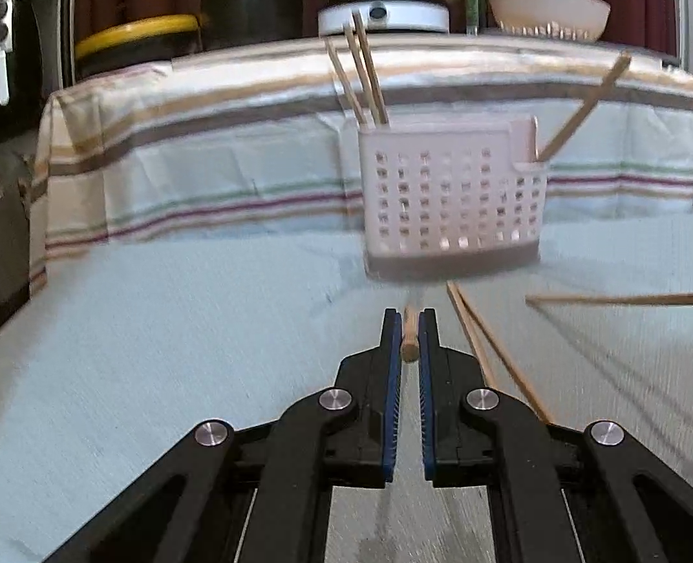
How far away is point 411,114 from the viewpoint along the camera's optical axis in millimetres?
509

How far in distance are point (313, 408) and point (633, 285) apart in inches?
14.70

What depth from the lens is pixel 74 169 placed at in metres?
0.618

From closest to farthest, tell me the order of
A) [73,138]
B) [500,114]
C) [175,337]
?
1. [175,337]
2. [500,114]
3. [73,138]

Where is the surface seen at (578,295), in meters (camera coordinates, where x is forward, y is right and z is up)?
(0.320, 0.210, -0.019)

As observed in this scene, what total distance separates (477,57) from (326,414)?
568 millimetres

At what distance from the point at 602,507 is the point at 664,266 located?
1.391 ft

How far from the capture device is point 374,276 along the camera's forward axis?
1.303ft

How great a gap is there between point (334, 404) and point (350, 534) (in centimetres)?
13.9

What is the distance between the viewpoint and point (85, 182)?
2.055 ft

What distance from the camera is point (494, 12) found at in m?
0.574

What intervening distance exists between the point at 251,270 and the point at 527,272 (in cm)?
29.0

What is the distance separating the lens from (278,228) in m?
0.612

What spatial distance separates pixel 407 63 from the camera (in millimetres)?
492

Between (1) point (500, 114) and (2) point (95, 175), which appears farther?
(2) point (95, 175)

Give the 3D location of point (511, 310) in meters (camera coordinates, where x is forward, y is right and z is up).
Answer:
(0.321, 0.140, -0.028)

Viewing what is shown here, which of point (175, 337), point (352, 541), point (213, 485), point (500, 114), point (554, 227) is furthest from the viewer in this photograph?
point (500, 114)

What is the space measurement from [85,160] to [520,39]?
81.5 centimetres

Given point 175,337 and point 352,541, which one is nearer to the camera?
point 352,541

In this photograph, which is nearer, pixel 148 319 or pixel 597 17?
pixel 148 319

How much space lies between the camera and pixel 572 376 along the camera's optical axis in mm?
243

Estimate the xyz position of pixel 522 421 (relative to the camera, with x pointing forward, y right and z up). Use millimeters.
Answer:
(70, 33, -29)

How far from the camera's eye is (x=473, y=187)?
1.135 feet
